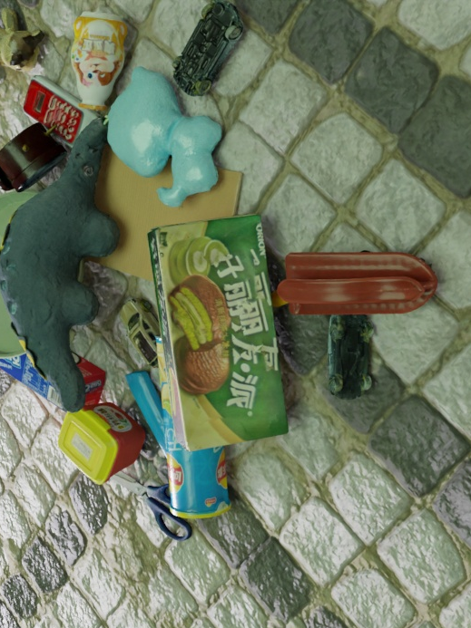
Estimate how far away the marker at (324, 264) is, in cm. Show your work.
Edge pixels: (277, 306), (365, 250)
Physical size across the view ≈ 10.8 cm
Apparent size = sqrt((365 - 277)^2 + (306 - 250)^2) = 104 px
Focal length ≈ 830 px
Distance from the camera = focal length * physical size / apparent size = 830 * 10.8 / 104 = 86.2 cm
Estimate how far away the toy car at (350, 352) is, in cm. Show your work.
Edge pixels: (350, 315), (350, 399)
Physical size across the view ≈ 8.5 cm
Apparent size = 399 - 315 = 84 px
Distance from the camera = focal length * physical size / apparent size = 830 * 8.5 / 84 = 84.0 cm
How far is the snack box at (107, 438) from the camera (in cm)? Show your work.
Edge pixels: (68, 412), (124, 468)
Physical size across the view ≈ 10.0 cm
Apparent size = sqrt((124 - 68)^2 + (468 - 412)^2) = 79 px
Distance from the camera = focal length * physical size / apparent size = 830 * 10.0 / 79 = 105.1 cm
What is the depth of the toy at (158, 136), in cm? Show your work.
Edge pixels: (116, 98), (215, 185)
Physical size across the view ≈ 14.9 cm
Apparent size = sqrt((215 - 116)^2 + (185 - 98)^2) = 132 px
Distance from the camera = focal length * physical size / apparent size = 830 * 14.9 / 132 = 93.7 cm
